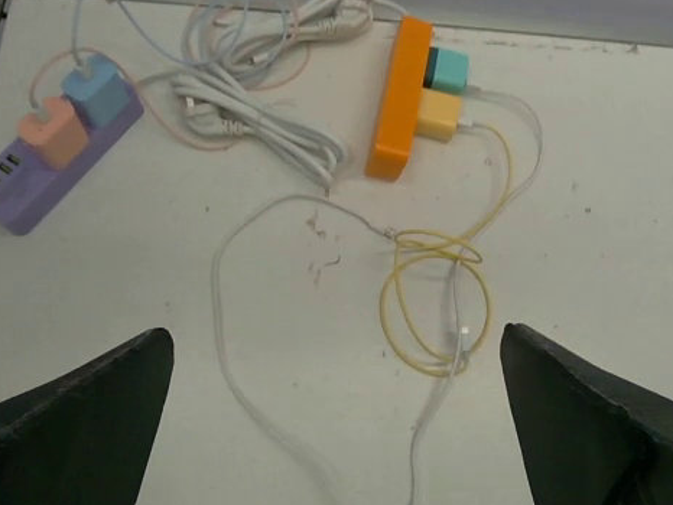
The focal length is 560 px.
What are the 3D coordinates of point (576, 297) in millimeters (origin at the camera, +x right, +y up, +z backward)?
(222, -42, -507)

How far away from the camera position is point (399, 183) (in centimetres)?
52.6

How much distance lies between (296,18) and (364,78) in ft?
0.28

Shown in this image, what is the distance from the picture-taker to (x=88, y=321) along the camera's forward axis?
1.521 feet

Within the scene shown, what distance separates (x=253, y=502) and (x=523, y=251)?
0.32 meters

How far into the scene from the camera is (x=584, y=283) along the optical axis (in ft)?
1.68

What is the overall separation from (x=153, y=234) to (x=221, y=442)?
0.598 ft

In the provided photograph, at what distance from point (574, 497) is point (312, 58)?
52.6 cm

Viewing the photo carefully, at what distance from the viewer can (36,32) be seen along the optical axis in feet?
1.78

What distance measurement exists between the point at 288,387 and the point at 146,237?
176mm

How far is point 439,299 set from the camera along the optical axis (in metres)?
0.50

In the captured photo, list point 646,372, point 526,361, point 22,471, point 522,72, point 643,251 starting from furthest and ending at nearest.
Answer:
point 522,72 → point 643,251 → point 646,372 → point 526,361 → point 22,471

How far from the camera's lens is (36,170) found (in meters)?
0.47

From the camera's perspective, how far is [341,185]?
0.52m

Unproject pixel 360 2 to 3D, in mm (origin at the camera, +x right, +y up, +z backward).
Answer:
(24, 248, -549)

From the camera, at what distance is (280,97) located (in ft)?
1.79

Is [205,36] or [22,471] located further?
[205,36]

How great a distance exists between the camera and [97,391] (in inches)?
4.24

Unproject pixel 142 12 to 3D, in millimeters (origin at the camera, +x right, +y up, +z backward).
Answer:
(-193, 239, -562)

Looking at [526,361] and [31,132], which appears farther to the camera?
[31,132]

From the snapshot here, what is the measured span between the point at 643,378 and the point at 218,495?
1.228 feet

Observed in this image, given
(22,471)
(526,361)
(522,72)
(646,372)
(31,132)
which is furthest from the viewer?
(522,72)

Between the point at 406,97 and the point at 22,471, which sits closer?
the point at 22,471
